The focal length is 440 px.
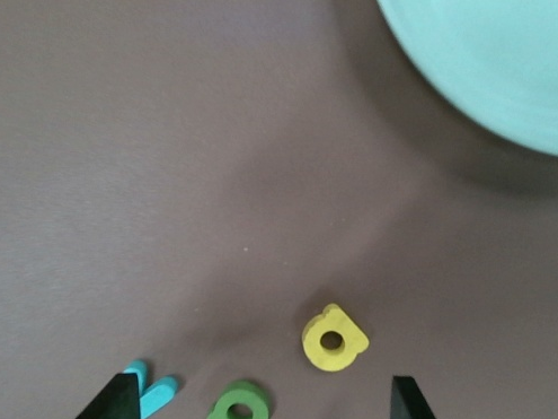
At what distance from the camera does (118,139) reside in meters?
0.185

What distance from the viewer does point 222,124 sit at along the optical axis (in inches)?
7.31

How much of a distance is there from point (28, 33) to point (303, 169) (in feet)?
0.406

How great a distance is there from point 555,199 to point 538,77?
55 mm

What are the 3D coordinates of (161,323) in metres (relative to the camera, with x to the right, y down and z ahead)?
(-0.051, 0.050, 0.191)

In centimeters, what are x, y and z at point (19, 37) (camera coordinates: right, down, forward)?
(-10.4, -6.9, 18.2)

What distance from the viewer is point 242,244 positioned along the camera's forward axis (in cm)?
18.9

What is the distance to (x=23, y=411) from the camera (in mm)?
192

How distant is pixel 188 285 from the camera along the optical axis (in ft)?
0.623

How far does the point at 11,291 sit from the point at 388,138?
0.174 metres

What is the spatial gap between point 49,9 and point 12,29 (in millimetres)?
17

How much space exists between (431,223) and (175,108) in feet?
0.395

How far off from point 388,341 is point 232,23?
6.04 inches

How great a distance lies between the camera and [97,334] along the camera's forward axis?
19.0cm

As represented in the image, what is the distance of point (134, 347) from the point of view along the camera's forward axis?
19.1 centimetres

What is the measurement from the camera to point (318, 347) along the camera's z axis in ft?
0.618

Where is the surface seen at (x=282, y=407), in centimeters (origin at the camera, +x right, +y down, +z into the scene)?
(0.2, 9.0, 19.5)

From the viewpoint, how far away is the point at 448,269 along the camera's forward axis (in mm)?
193
